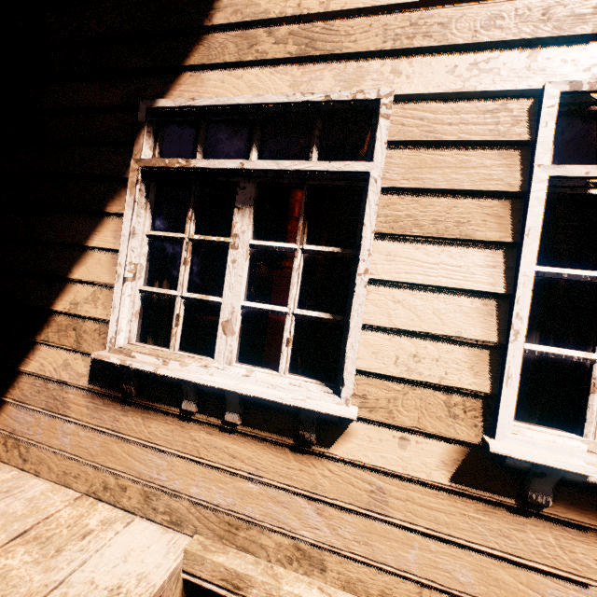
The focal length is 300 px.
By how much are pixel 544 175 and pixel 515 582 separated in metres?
1.66

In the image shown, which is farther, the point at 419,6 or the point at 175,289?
the point at 175,289

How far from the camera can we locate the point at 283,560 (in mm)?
1468

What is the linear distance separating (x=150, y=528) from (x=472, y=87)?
2707 mm

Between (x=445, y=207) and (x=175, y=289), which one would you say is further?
(x=175, y=289)

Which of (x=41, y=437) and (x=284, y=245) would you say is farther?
(x=41, y=437)

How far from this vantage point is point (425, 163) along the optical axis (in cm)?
135

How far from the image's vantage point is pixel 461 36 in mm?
1320

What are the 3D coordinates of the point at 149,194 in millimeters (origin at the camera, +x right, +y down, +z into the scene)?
(-887, -620, 1779)

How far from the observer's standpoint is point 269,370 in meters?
1.59

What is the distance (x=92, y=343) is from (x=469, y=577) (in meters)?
2.23

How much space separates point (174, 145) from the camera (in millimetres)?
1913

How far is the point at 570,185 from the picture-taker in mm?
1214

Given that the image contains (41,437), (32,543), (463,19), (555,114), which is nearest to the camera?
(555,114)

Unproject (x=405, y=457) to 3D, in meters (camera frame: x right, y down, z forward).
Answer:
(0.48, 0.71, 1.34)

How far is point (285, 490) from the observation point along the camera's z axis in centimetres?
149

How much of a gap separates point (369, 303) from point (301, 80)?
1177mm

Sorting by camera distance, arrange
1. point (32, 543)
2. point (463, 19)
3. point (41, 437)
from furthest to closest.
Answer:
point (41, 437)
point (32, 543)
point (463, 19)

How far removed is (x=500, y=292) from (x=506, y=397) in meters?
0.43

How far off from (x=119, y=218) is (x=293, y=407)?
1494 millimetres

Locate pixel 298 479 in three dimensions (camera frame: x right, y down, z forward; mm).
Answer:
(-2, 886, 1457)

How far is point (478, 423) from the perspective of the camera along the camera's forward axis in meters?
1.27

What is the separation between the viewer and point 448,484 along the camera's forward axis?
128 centimetres
